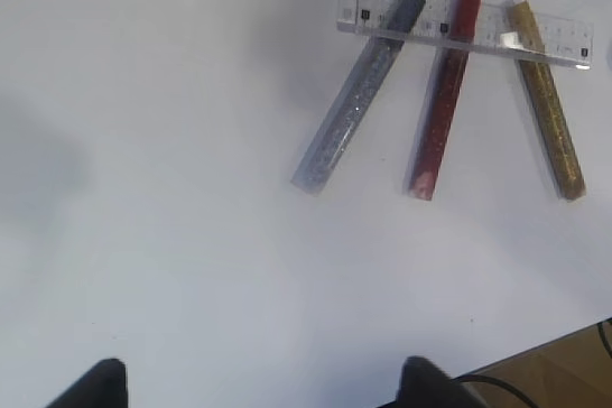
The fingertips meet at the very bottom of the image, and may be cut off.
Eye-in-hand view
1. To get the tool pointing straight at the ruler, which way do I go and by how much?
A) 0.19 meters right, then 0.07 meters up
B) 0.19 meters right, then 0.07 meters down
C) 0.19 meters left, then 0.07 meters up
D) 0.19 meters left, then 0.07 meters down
A) 0.19 meters right, then 0.07 meters up
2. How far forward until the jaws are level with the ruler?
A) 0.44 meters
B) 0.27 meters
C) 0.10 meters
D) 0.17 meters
B) 0.27 meters
